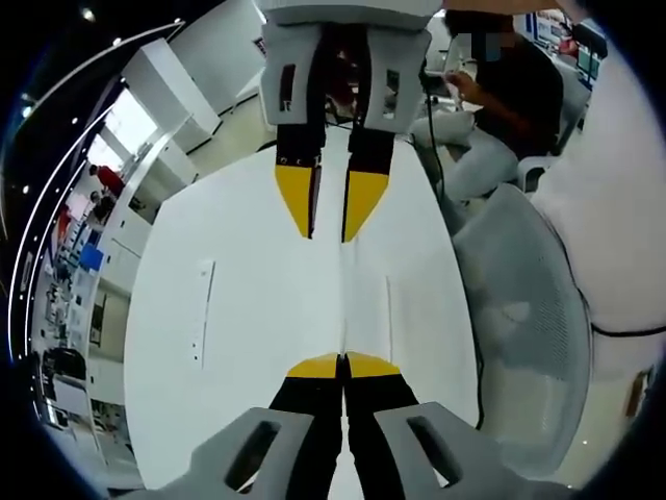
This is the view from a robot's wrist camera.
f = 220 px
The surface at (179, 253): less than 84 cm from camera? yes
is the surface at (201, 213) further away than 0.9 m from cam no
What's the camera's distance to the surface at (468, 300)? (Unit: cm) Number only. 34
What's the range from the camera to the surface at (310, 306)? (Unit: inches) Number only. 16
